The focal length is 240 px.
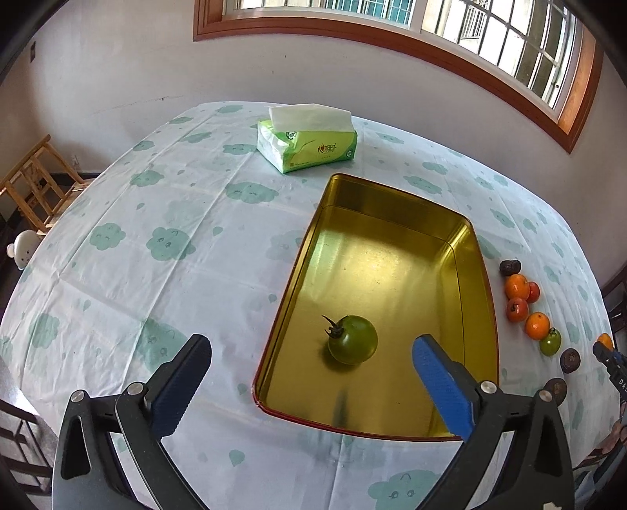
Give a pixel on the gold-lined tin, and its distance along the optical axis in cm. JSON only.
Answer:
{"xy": [466, 274], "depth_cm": 22.6}

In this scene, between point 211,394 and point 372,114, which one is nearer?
point 211,394

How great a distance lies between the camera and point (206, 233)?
0.24 metres

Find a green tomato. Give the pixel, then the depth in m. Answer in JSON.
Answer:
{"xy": [352, 339], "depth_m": 0.162}

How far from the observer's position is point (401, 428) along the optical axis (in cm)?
15.0

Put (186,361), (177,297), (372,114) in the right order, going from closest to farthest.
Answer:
(186,361)
(177,297)
(372,114)

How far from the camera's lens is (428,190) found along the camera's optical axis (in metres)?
0.35

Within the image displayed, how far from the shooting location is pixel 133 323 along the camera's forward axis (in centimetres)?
17.0

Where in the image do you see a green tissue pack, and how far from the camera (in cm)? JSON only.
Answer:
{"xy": [306, 138], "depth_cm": 29.9}

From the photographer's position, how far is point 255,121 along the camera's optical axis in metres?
0.44

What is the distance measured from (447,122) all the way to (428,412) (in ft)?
2.81

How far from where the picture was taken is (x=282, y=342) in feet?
0.60

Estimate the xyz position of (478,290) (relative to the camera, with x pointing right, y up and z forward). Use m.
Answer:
(0.165, -0.024, 0.198)

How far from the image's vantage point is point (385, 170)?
371 mm

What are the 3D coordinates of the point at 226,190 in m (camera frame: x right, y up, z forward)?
(-0.110, 0.099, 0.288)

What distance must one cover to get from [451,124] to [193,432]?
973mm

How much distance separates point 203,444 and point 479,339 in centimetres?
24.7

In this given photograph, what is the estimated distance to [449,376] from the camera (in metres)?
0.07

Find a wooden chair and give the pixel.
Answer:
[37, 184]

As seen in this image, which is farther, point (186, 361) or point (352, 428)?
point (352, 428)

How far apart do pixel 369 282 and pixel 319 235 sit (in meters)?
0.07
